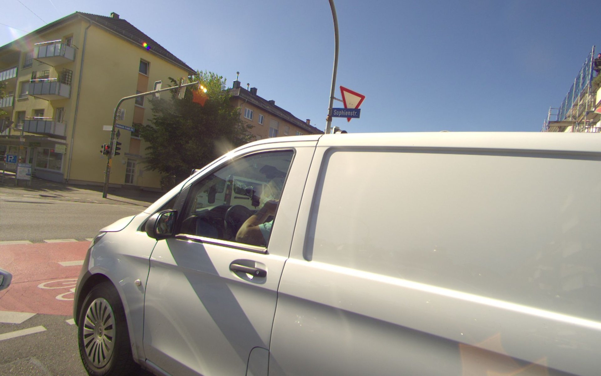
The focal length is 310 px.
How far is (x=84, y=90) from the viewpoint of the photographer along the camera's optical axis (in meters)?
23.7

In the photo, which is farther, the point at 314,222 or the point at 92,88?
the point at 92,88

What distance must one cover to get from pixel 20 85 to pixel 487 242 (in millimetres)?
41113

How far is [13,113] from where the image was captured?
2981cm

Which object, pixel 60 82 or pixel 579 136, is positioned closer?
pixel 579 136

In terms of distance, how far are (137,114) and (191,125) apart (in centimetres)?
789

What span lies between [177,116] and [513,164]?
91.5 feet

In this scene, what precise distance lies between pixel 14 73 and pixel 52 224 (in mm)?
33934

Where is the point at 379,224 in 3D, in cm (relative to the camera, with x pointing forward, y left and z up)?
(159, -40, -14)

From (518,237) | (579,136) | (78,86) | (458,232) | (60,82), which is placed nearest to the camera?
(579,136)

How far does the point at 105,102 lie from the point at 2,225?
72.8 feet

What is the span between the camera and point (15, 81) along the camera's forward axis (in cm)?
3141

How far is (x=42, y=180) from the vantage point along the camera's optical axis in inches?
935

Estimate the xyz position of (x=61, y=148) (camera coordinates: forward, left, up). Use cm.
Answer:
(2297, 1787, 340)

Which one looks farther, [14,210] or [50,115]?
[50,115]

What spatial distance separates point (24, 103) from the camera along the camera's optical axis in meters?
28.3

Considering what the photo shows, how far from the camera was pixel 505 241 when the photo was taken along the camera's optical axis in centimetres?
128

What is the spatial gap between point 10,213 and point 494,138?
1102cm

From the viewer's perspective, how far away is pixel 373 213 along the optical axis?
5.23 feet

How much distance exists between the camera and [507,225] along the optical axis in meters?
1.29

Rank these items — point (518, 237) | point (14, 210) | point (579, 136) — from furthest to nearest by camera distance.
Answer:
point (14, 210)
point (518, 237)
point (579, 136)

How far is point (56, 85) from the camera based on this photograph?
74.1 feet

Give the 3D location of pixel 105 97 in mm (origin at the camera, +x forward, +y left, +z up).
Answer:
(25031, 15901, 7669)
